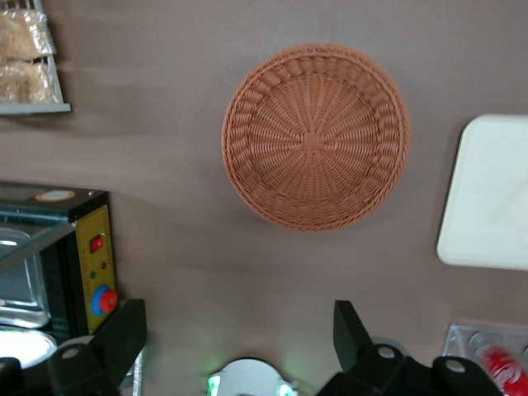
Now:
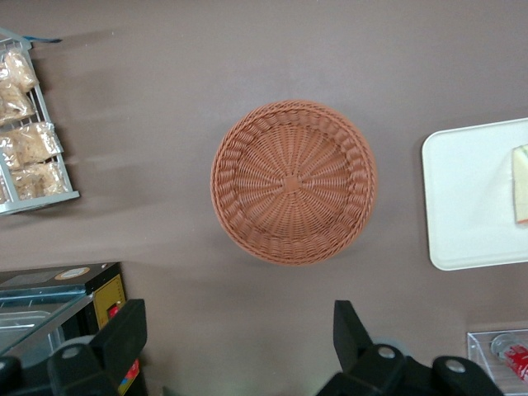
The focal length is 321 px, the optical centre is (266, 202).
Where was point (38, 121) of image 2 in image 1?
[27, 8]
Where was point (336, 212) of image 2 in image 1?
[352, 182]
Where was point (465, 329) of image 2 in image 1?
[449, 321]
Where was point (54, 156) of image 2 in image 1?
[45, 57]
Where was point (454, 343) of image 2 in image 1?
[435, 332]
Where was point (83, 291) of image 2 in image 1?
[66, 218]
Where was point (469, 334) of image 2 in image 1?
[453, 327]
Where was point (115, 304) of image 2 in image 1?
[98, 236]
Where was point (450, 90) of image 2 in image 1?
[516, 69]
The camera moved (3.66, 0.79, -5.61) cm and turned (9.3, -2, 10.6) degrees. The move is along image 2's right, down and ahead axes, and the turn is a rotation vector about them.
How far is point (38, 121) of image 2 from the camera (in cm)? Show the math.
Same point in image 1: (27, 8)
Lens distortion: small
Corrected for the turn = (27, 8) rotated by (-9.3, 2, -10.6) degrees = (35, 117)
Shift in y = 117 − 121 = -4 px, too small to triangulate
Estimated depth ≈ 62.6 cm
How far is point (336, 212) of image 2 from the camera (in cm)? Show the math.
Same point in image 1: (352, 182)
Lens distortion: small
Corrected for the turn = (352, 182) rotated by (-9.3, 2, -10.6) degrees = (364, 217)
Shift in x = 364 − 336 = 28 px
Pixels from centre = 364 − 266 = 98 px
Depth = (focal length × move right − pixels from centre × move ahead) ÷ shift = (321 × 3.66 − 98 × (-5.61)) ÷ 28 = (1174.86 − (-549.78)) ÷ 28 = 1724.64 ÷ 28 = 61.6 cm
